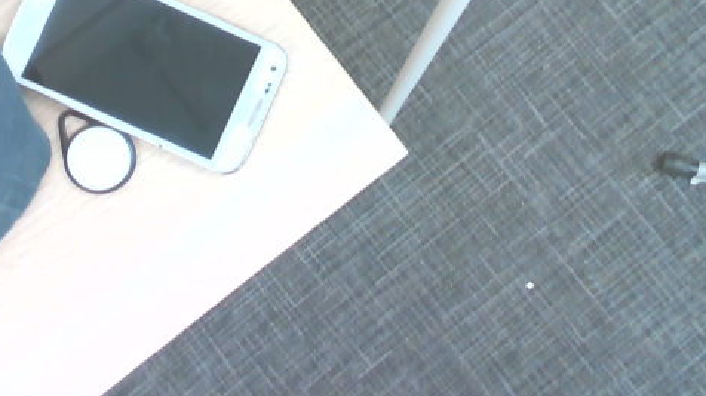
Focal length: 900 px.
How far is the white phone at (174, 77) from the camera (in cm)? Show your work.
Actual size ≈ 14.6 cm
Endpoints: (19, 9), (266, 117)
Apparent size = √((266 - 19)² + (117 - 9)²) = 270 px
Depth = focal length × actual size / apparent size = 900 × 14.6 / 270 = 48.7 cm
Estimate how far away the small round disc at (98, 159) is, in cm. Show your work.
Actual size ≈ 4.2 cm
Endpoints: (61, 143), (130, 174)
Apparent size = √((130 - 61)² + (174 - 143)²) = 76 px
Depth = focal length × actual size / apparent size = 900 × 4.2 / 76 = 49.7 cm
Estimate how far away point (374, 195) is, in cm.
129.1
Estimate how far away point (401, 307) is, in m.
1.270
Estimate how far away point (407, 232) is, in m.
1.285
